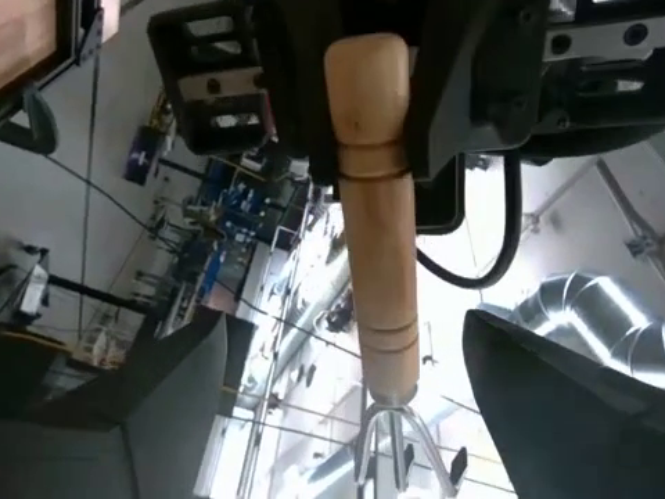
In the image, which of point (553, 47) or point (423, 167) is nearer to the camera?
point (423, 167)

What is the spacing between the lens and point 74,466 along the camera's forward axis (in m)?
0.046

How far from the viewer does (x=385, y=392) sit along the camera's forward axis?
12.7 centimetres

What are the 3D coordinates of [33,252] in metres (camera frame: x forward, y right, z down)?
(2.747, -1.920, 0.022)

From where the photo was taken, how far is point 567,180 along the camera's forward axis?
3.384 metres

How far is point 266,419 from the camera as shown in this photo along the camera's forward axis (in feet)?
15.333

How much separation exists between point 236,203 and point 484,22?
5586 mm

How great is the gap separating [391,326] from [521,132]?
8.1 centimetres

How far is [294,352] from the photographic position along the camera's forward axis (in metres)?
5.042

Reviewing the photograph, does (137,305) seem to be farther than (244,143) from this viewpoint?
Yes

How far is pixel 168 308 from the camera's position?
2895 mm

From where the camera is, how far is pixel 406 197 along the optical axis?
0.102m

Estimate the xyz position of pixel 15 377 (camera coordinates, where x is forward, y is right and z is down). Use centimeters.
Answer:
(196.2, -146.5, 59.3)

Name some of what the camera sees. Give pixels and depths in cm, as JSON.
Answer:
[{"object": "handle", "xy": [371, 264], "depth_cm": 10.8}]

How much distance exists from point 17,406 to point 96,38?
1978 mm

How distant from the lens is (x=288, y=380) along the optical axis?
488.0cm

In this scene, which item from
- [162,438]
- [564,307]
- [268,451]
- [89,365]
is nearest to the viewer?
[162,438]

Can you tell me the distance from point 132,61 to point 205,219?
2.783 m
